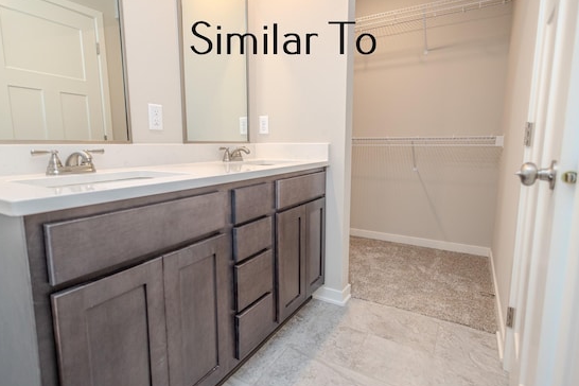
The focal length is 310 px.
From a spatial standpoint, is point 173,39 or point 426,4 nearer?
point 173,39

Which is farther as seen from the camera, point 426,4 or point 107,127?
point 426,4

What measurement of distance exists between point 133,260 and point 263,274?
26.2 inches

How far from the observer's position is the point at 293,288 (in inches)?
65.9

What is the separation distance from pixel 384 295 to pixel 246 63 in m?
1.81

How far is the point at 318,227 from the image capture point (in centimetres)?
189

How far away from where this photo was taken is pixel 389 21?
283 cm

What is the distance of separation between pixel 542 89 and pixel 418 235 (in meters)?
2.17

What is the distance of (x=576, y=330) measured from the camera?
21.8 inches

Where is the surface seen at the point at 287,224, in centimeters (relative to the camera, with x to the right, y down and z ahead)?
(-1, 16, 157)

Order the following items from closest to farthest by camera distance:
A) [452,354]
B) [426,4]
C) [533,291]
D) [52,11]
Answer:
1. [533,291]
2. [52,11]
3. [452,354]
4. [426,4]

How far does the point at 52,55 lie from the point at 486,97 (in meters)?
2.90

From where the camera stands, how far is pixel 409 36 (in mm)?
2806

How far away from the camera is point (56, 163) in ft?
3.60

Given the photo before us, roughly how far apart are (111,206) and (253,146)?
1.42 metres

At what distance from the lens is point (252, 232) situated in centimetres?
131

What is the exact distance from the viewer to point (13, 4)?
40.7 inches

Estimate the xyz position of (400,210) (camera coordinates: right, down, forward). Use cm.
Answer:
(109, 17, 311)

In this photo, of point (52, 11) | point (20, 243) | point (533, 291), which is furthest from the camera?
point (52, 11)

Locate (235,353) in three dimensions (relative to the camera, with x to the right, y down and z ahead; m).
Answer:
(-0.22, 0.65, 1.27)

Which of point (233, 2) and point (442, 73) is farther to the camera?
point (442, 73)

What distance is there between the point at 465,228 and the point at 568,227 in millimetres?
2428

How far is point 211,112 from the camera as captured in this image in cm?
188
